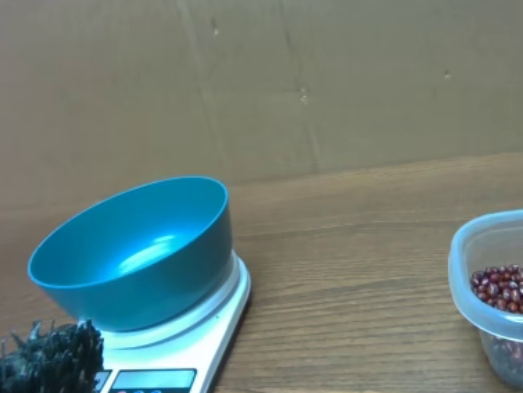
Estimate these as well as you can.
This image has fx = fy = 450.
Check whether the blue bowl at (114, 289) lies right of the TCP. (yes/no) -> No
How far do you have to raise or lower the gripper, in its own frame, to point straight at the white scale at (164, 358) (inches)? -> 7.6 inches down
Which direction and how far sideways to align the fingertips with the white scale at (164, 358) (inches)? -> 4.8 inches left
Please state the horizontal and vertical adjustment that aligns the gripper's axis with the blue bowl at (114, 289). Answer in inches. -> 5.7 inches left, 4.9 inches down
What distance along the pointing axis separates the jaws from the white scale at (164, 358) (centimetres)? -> 18.3 centimetres
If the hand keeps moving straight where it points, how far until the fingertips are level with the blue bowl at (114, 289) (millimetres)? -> 180 millimetres
